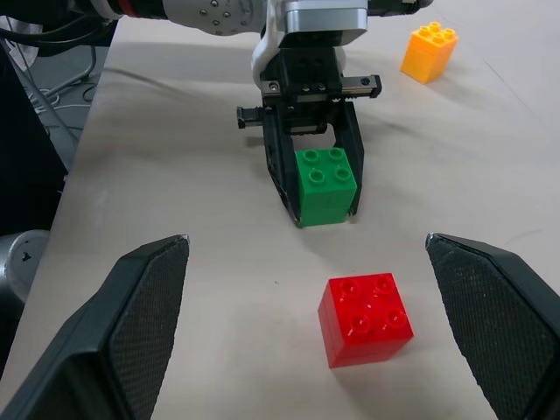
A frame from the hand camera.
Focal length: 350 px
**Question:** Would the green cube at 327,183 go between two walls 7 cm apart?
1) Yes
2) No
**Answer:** 1

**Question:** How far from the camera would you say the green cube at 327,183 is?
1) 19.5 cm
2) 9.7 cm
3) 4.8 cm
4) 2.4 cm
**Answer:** 1

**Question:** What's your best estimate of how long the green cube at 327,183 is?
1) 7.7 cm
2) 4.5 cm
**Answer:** 2

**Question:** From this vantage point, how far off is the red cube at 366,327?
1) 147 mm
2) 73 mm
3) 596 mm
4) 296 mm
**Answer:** 1

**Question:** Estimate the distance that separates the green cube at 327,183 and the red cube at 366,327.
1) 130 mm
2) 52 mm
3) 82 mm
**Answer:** 3

